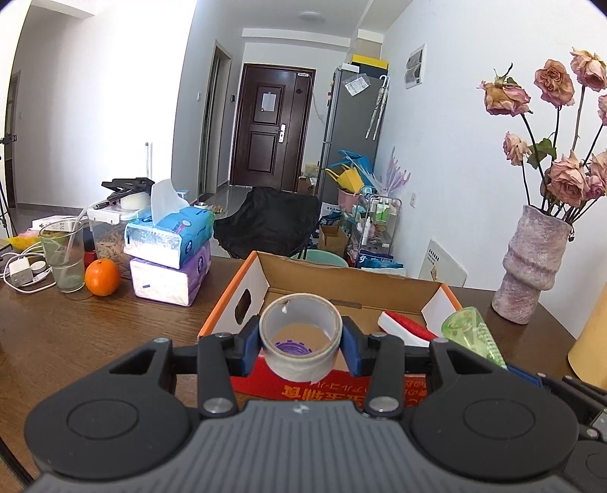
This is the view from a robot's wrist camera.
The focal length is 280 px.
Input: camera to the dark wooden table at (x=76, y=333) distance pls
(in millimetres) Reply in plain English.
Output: Relative to the camera, the dark wooden table at (x=76, y=333) sits at a depth of 285 millimetres.
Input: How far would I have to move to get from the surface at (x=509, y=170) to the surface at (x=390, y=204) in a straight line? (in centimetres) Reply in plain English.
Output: The actual distance between the surface at (x=509, y=170) and the surface at (x=390, y=204) is close to 109.1 centimetres.
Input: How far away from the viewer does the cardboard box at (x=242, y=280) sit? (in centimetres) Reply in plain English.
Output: Relative to the camera, the cardboard box at (x=242, y=280) sits at a depth of 37.5 centimetres.
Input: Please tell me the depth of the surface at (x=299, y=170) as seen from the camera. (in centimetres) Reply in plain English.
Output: Seen from the camera, the surface at (x=299, y=170) lies at a depth of 447.0 centimetres.
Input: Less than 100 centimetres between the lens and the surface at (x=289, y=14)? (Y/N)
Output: N
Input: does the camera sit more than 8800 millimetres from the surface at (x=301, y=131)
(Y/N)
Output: N
